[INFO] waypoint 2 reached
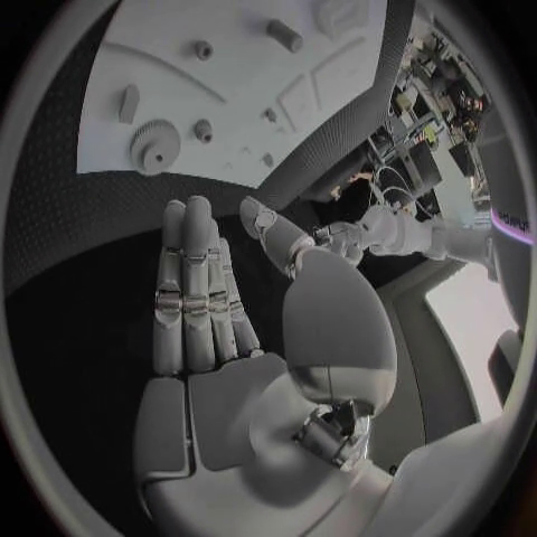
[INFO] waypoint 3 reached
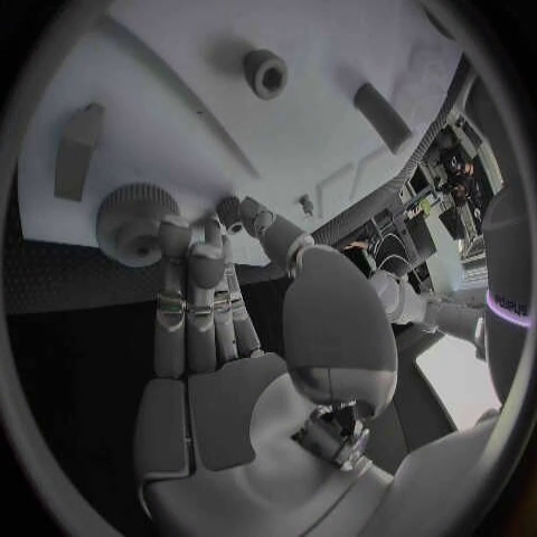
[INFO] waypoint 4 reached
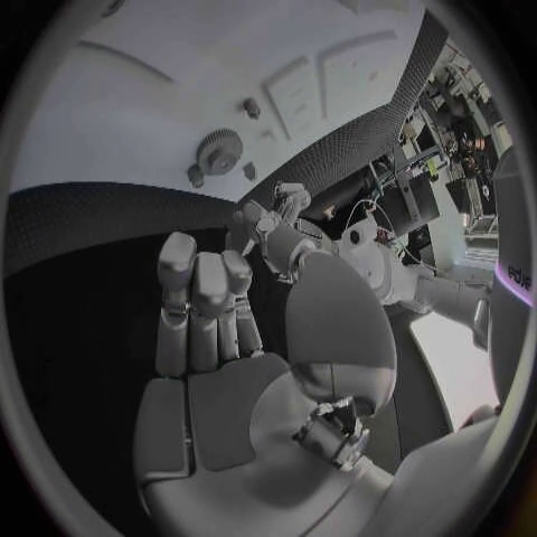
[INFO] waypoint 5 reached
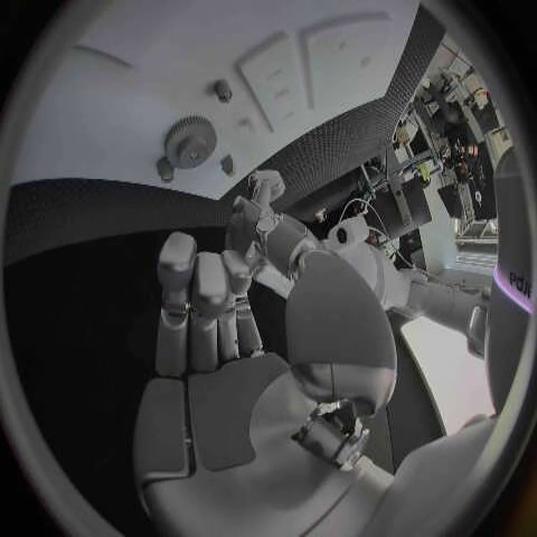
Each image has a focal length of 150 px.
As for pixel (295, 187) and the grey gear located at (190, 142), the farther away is pixel (295, 187).
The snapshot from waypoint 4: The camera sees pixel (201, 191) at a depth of 23 cm.
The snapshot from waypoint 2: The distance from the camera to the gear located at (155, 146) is 12 cm.
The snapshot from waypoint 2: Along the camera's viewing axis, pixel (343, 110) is 27 cm out.
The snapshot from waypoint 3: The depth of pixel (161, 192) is 8 cm.
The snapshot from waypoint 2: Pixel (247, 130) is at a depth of 21 cm.
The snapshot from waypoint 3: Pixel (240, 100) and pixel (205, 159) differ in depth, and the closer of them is pixel (240, 100).
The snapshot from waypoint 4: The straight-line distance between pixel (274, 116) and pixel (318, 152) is 19 cm.
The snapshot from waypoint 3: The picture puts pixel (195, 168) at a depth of 8 cm.
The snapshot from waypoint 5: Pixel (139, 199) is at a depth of 17 cm.
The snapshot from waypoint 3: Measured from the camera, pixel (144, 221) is 7 cm away.
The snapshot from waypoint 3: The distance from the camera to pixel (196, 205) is 11 cm.
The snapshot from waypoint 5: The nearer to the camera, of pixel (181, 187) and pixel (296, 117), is pixel (296, 117).
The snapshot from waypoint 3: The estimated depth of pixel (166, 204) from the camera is 8 cm.
